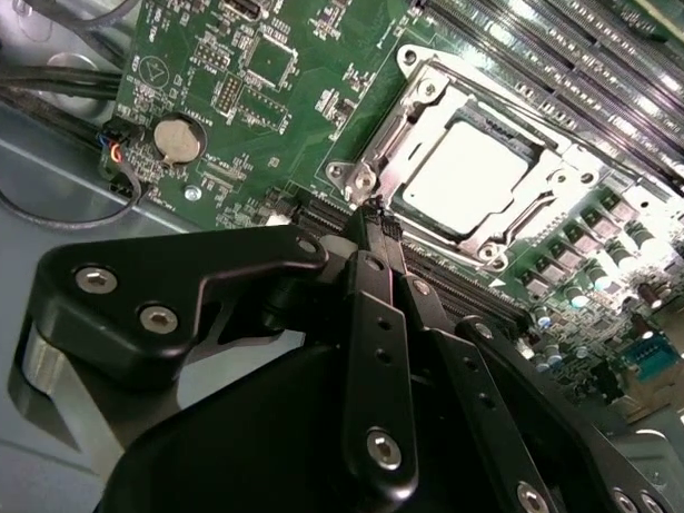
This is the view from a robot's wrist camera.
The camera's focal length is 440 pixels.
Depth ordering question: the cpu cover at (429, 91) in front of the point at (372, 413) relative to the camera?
No.
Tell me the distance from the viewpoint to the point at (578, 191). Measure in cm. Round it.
20 cm.
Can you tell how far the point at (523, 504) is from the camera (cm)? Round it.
6 cm.
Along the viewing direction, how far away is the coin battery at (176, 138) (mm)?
187 mm.
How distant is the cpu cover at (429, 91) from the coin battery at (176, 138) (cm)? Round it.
11 cm.
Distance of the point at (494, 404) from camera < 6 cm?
No.
